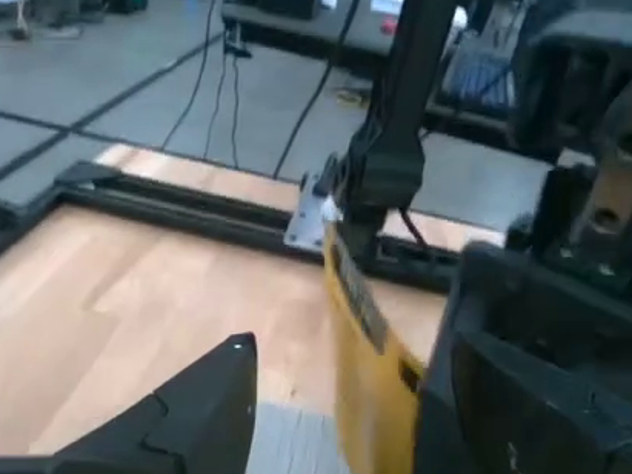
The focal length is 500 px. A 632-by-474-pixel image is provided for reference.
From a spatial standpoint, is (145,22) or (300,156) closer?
(300,156)

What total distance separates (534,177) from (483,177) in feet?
1.198

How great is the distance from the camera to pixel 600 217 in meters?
0.125

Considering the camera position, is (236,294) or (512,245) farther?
(236,294)

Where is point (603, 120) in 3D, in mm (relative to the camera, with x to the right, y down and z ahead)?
(68, -27, 120)

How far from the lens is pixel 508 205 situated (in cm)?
269.6

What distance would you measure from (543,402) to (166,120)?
2999 mm

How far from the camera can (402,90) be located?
48.2 centimetres

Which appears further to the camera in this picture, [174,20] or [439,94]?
[174,20]

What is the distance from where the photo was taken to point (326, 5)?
43.29 inches

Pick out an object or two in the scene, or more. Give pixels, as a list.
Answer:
- sachet (357, 343)

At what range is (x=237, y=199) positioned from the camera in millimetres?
650

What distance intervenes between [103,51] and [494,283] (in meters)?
4.075

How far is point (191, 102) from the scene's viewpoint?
9.991ft

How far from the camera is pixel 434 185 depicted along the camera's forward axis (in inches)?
108.15

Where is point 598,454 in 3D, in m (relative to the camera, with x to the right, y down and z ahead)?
(0.034, 0.026, 0.059)

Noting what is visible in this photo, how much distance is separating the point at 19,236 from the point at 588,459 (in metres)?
0.595

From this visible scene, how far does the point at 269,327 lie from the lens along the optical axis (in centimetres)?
49.6
